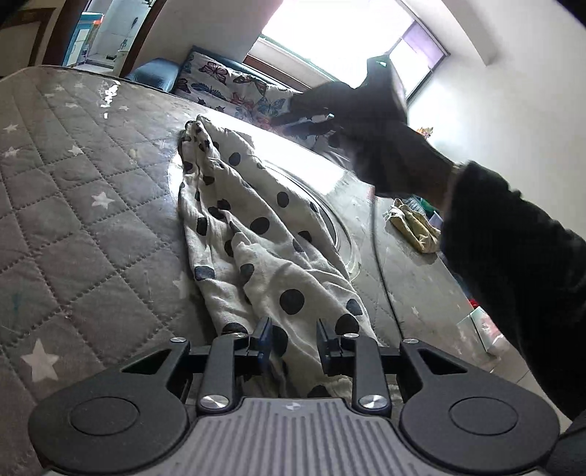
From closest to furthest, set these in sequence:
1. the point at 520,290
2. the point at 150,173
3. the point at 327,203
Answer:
the point at 520,290, the point at 150,173, the point at 327,203

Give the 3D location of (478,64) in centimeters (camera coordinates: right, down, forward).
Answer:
(200.6, -210.1, 188.3)

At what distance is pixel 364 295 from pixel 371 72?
0.268m

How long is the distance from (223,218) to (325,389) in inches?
7.37

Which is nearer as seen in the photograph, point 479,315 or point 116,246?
point 116,246

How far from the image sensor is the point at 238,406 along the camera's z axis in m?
0.060

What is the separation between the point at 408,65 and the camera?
7.816 feet

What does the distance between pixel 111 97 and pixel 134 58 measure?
1.641 meters

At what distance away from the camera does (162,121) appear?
367mm

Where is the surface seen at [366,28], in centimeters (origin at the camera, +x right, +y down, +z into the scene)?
(76.4, -240.5, 202.7)

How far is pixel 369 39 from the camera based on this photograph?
2124mm

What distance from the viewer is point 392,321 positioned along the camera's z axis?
1.087ft

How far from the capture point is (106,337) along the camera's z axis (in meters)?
0.131

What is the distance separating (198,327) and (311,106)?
0.252 metres

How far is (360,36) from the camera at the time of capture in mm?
2094

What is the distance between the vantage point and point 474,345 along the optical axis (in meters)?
0.445

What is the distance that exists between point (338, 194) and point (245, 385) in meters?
0.488

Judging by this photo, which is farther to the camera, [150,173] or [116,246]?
[150,173]

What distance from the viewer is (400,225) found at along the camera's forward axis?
25.62 inches

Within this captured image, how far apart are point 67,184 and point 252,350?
231mm

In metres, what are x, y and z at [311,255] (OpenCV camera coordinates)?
(0.018, -0.002, 0.275)

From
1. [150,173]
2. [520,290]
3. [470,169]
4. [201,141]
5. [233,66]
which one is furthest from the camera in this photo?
[233,66]

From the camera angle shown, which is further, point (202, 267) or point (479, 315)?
point (479, 315)
